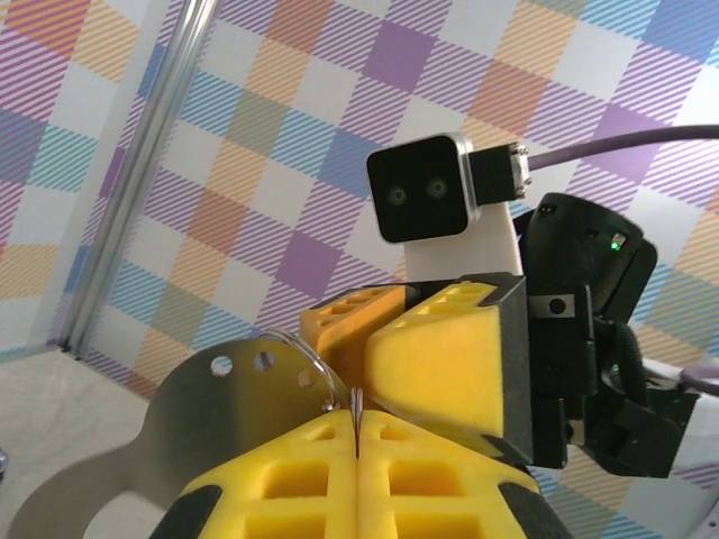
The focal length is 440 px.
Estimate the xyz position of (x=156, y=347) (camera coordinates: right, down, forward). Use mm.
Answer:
(-348, 136, 777)

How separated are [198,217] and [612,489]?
0.772 metres

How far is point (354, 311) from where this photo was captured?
0.450ft

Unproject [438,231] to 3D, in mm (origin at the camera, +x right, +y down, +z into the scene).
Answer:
(36, -16, 185)

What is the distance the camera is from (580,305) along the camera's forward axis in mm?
163

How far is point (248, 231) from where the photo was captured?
735 mm

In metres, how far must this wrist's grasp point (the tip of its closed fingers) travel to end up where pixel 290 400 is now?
0.024

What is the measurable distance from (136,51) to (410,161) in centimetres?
66.4

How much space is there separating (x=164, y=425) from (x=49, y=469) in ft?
1.650

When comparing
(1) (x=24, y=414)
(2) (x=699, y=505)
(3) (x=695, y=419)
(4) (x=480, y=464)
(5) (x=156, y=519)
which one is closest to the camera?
(4) (x=480, y=464)

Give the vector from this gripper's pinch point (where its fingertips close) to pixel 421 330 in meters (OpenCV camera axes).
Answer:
(0.016, -0.020, 0.016)

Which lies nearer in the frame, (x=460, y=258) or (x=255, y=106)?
(x=460, y=258)

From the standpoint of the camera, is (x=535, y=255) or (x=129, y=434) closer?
(x=535, y=255)

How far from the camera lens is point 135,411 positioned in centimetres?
65.2

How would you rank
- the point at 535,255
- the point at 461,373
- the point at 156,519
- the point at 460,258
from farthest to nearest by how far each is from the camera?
1. the point at 156,519
2. the point at 535,255
3. the point at 460,258
4. the point at 461,373

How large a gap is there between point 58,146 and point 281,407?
0.672 meters

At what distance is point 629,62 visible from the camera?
0.608 m

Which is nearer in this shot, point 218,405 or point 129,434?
point 218,405

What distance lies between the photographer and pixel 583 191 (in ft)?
2.070

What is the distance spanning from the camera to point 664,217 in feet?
2.007

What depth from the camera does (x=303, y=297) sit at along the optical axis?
0.719m

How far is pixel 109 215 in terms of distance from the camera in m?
0.745

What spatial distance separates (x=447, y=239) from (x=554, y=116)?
548mm

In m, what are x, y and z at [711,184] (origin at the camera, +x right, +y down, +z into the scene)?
(0.491, -0.118, 0.598)

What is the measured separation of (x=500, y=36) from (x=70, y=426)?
2.632 feet

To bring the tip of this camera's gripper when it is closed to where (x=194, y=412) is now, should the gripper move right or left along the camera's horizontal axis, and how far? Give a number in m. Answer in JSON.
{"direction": "left", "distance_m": 0.042}

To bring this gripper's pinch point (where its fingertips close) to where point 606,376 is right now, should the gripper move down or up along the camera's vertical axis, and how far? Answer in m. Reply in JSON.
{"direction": "down", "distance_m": 0.022}
